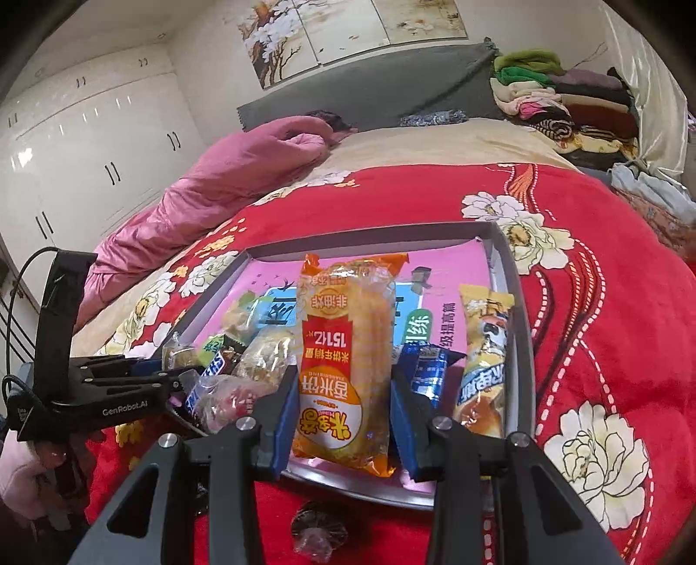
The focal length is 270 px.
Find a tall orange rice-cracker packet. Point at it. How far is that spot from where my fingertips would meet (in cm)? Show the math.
Where the fingertips would meet: at (347, 377), depth: about 12.9 cm
Tall orange rice-cracker packet: at (344, 300), depth: about 10.4 cm
Ahead = object depth - fingertip depth = 10.4 - 12.9 = -2.5 cm
Right of the fingertips: about -0.1 cm
Down from the fingertips: about -3.8 cm
Total distance = sqrt(ahead^2 + right^2 + down^2) = sqrt((-2.5)^2 + (-0.1)^2 + (-3.8)^2) = 4.5 cm
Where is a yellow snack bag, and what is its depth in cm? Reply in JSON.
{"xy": [479, 407], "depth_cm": 10.2}
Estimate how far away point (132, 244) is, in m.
0.580
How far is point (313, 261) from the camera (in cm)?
12.5
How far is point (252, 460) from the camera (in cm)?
6.4
